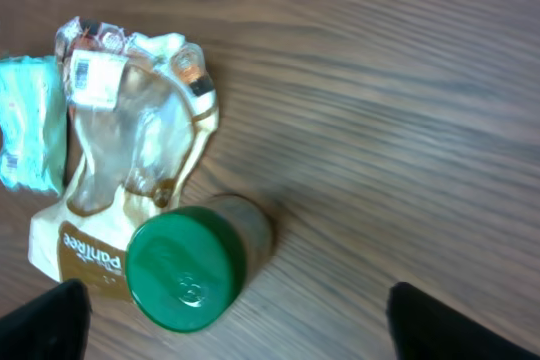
Quick one: in the image, is the green-lidded jar right of the barcode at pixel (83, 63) or left of it? -> right
For the green-lidded jar, the stationary target, which direction must the green packet be moved horizontally in the image? -> right
The green-lidded jar stays put; to reach it, must the green packet move farther from the camera or closer to it? -> closer
